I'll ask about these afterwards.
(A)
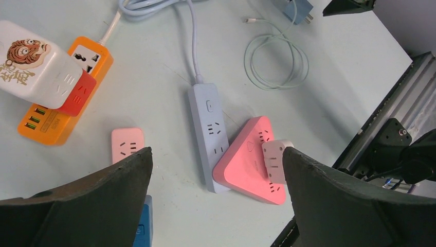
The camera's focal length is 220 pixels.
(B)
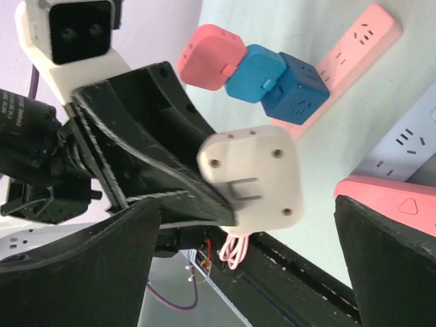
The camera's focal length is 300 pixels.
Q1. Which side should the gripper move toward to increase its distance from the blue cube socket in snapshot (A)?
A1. right

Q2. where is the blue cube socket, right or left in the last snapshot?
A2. right

